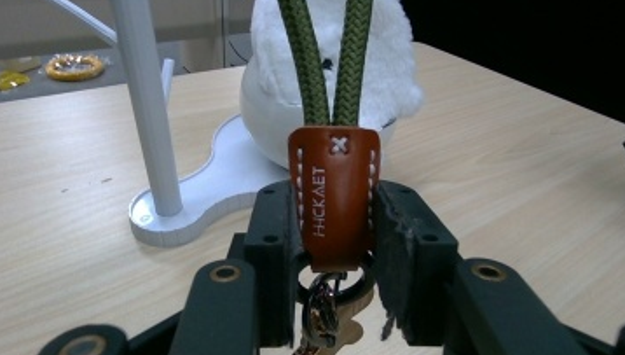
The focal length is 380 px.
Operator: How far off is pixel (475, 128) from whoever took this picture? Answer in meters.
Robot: 0.469
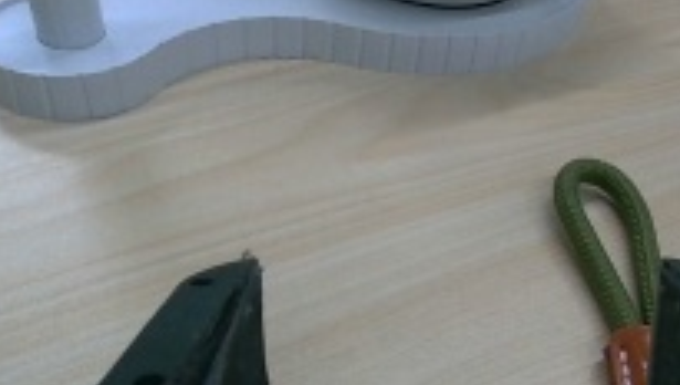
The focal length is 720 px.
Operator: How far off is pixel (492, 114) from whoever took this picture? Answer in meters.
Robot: 0.243
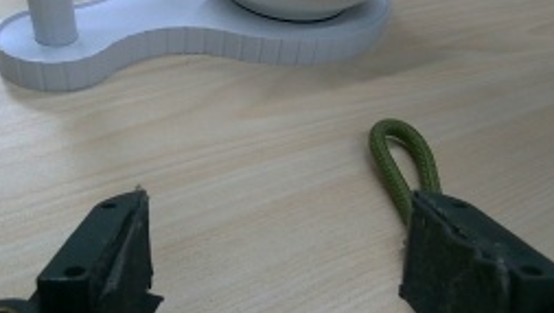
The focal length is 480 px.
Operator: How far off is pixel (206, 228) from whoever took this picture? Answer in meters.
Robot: 0.169
